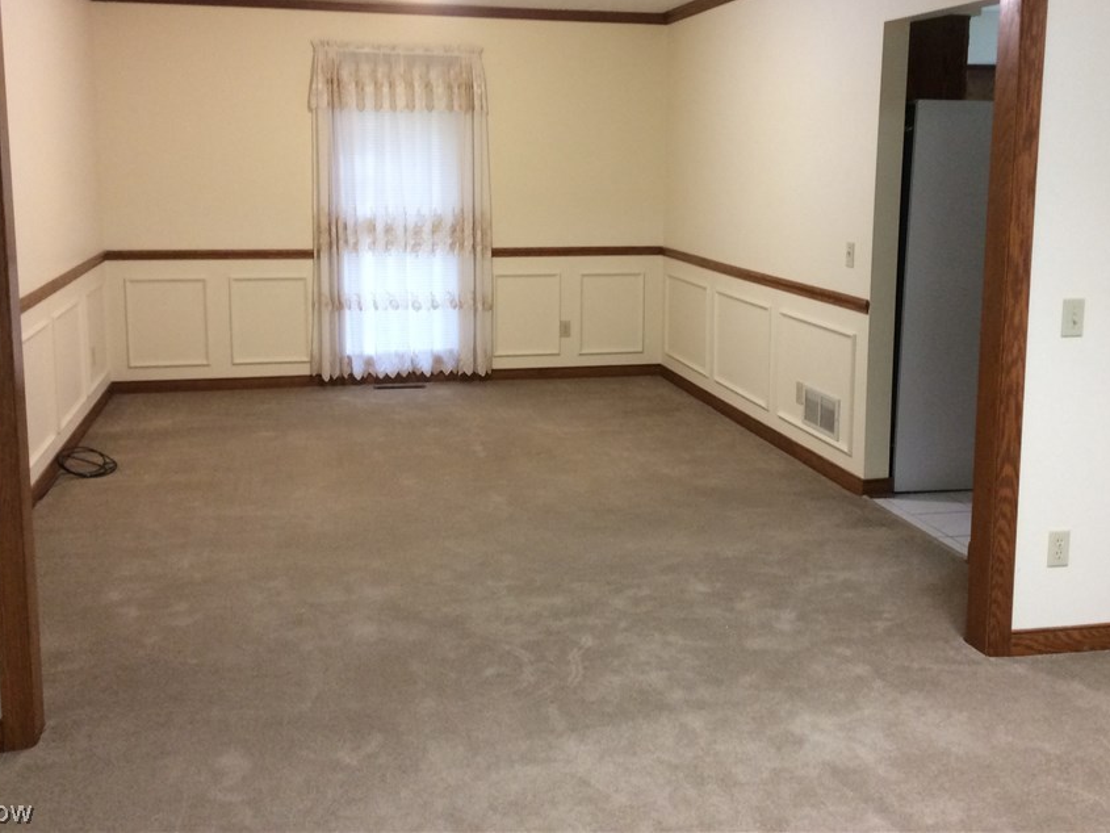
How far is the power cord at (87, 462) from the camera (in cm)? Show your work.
Edge pixels: (55, 462), (117, 462)
Physical size ≈ 29.8 cm
Size in pixels = 117 − 55 = 62 px
Focal length ≈ 1240 px
Depth = focal length × physical size ÷ size in pixels = 1240 × 29.8 ÷ 62 = 596.0 cm
